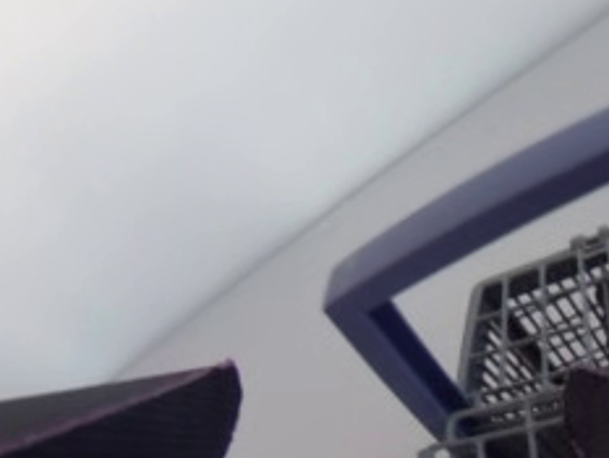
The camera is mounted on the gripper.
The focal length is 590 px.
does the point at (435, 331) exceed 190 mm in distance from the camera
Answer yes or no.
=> yes
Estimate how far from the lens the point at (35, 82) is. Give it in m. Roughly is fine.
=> ~0.59 m
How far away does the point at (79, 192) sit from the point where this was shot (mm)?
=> ~659 mm
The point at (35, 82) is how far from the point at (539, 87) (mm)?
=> ~539 mm
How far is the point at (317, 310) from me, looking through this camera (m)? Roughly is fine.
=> ~0.55 m
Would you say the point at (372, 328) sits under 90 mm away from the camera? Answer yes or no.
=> no
